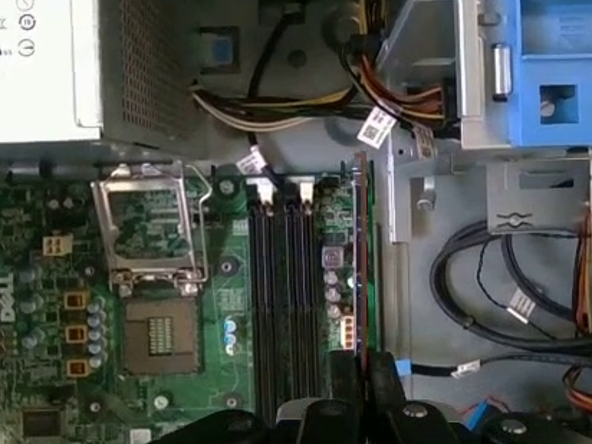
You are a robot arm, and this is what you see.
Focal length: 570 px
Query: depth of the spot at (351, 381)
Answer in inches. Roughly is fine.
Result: Looks like 6 in.
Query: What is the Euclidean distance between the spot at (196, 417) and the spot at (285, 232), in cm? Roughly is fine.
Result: approx 11 cm
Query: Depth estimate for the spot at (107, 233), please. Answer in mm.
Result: Close to 300 mm.
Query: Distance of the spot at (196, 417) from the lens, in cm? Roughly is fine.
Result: Somewhere near 32 cm.
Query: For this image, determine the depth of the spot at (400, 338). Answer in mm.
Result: It's about 325 mm away.
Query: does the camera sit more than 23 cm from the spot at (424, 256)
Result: Yes.
